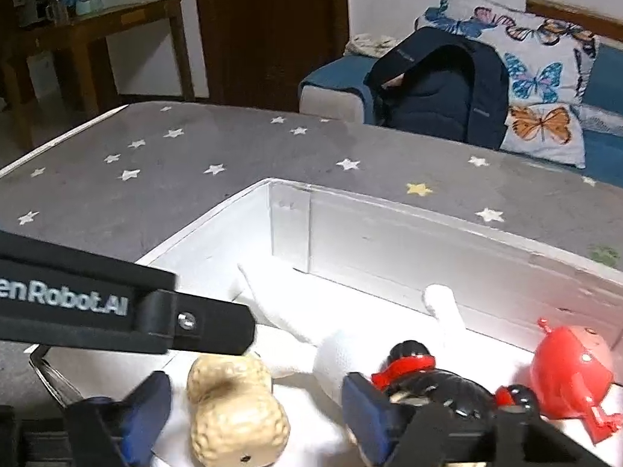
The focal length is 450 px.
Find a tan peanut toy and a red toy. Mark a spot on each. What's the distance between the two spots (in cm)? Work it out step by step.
Tan peanut toy: at (241, 424), depth ≈ 18.2 cm
Red toy: at (572, 370), depth ≈ 17.2 cm
Difference in the image plane ≈ 15.9 cm
Depth difference = 18.2 - 17.2 = 1.0 cm
Total distance = √(difference in the image plane² + depth difference²) = √(15.9² + 1.0²) = 15.9 cm
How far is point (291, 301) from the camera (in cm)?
24.0
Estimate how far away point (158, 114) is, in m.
0.66
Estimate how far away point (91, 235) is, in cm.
39.7
